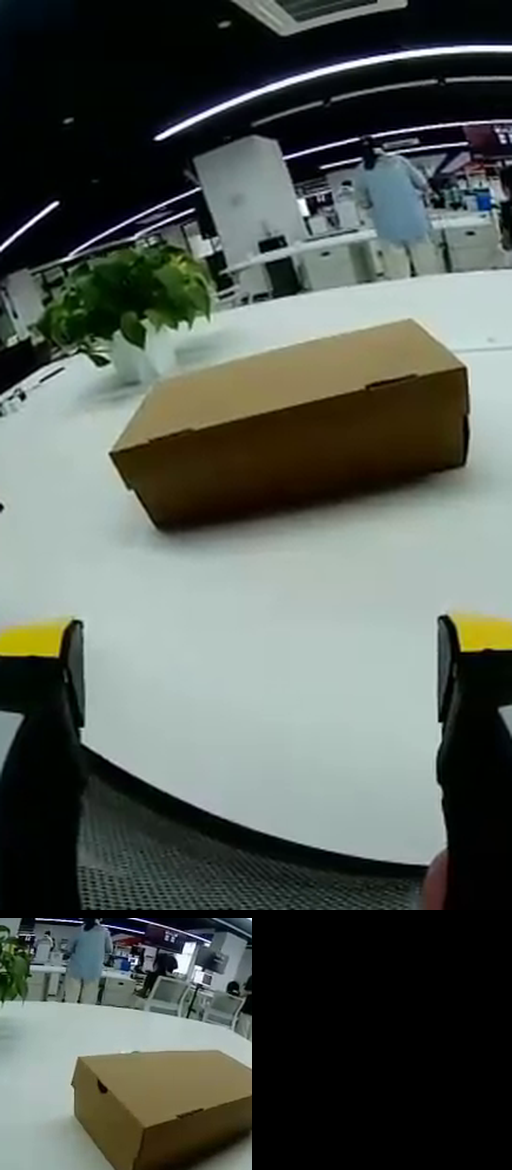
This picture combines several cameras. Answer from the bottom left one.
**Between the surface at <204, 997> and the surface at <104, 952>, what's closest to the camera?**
the surface at <104, 952>

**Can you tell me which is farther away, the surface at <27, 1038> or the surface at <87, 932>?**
the surface at <87, 932>

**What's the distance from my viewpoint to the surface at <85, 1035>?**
~2.3 ft

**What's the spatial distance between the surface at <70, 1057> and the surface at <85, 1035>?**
~0.6 ft

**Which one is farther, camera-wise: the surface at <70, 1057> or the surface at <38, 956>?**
the surface at <38, 956>

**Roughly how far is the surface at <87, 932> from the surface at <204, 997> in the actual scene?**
~6.6 ft

